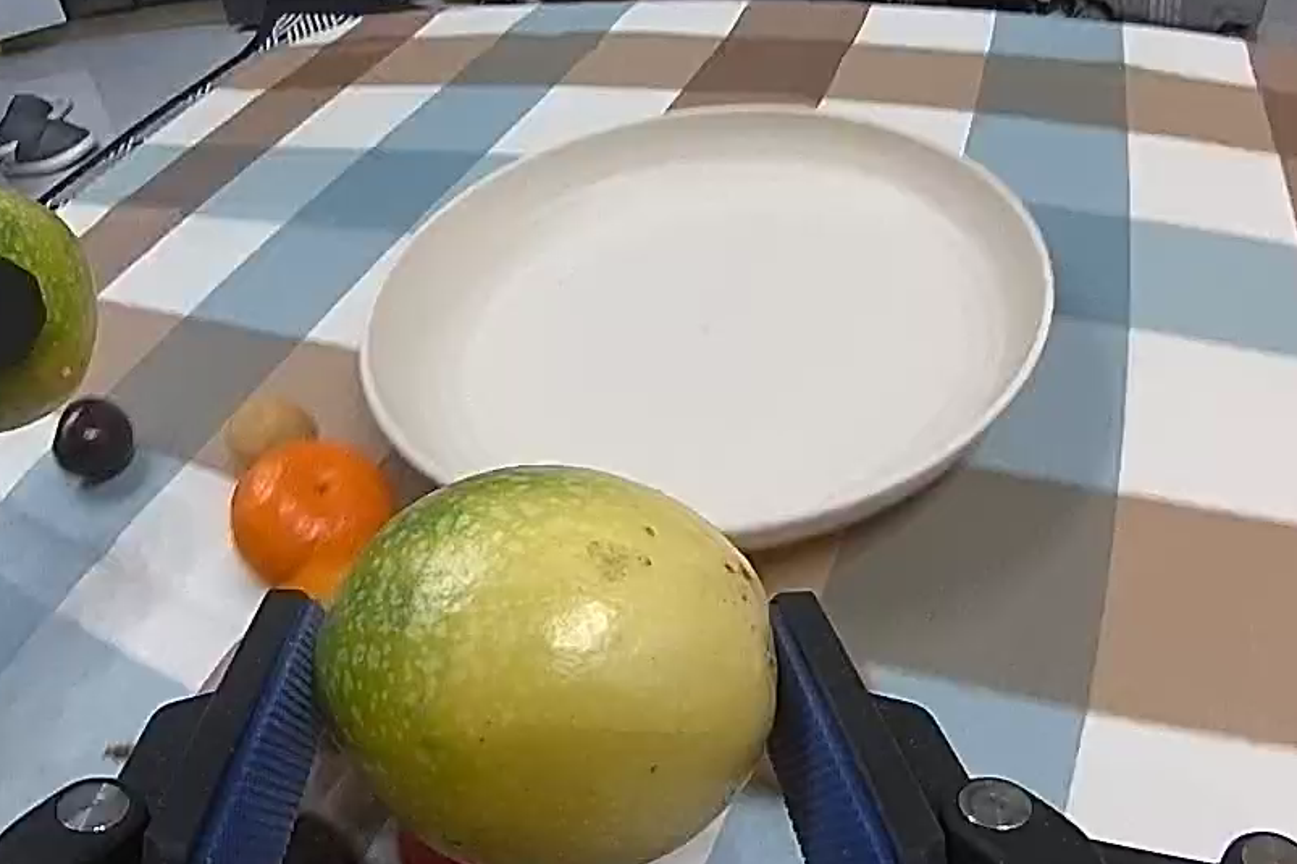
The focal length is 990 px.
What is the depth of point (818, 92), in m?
0.434
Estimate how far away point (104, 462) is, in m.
0.321
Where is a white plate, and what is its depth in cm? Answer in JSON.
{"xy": [766, 315], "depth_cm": 31.4}
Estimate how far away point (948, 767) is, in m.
0.081
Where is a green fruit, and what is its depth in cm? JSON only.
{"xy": [541, 666], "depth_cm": 9.6}
